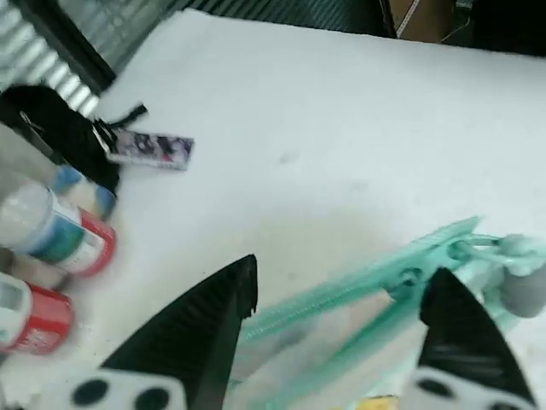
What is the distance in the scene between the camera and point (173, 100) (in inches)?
21.25

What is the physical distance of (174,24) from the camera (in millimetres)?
629

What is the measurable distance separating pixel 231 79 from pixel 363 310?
1.154ft

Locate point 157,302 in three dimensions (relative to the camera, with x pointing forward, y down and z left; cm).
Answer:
(39.7, 10.0, 12.9)

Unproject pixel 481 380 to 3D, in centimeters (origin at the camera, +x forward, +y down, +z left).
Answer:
(7.8, 3.5, -4.0)

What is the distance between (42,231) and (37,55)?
33.4cm

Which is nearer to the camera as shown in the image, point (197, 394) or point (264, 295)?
point (197, 394)

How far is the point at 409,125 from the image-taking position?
39.5cm

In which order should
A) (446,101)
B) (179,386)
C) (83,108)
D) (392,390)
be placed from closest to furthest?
(179,386), (392,390), (446,101), (83,108)

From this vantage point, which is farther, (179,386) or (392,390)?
(392,390)

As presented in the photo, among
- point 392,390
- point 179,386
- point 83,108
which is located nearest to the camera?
point 179,386

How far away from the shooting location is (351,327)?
32.1 cm

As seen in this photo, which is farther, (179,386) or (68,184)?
(68,184)

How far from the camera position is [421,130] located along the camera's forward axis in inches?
15.25

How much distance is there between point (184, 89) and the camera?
54.3 centimetres

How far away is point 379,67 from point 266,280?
0.892 ft

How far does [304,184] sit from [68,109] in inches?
11.27

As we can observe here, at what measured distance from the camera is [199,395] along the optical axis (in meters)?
0.080

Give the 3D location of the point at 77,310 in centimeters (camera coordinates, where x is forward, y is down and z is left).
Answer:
(42.4, 11.5, 22.6)

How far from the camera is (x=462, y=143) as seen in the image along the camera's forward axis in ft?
1.201

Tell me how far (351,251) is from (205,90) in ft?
1.031

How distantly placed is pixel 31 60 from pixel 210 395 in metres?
0.610

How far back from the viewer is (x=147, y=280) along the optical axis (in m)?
0.414
